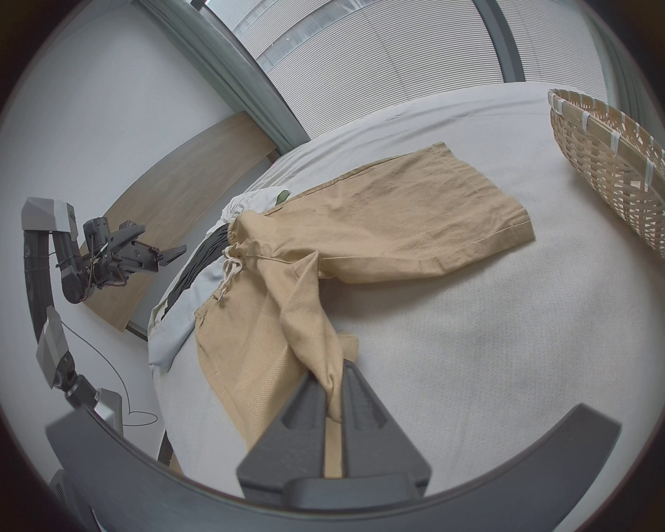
The distance between the lens and the spot at (365, 104) is 85.7 cm.
In the comparison between the spot at (355, 250) and the spot at (290, 190), the closer to the camera is the spot at (355, 250).
Out of the spot at (446, 140) and the spot at (227, 412), closest to the camera is the spot at (227, 412).
In camera coordinates, the spot at (233, 172) has a depth of 96.0 cm.
The estimated depth of the spot at (348, 184) from the camera is 30.3 cm.
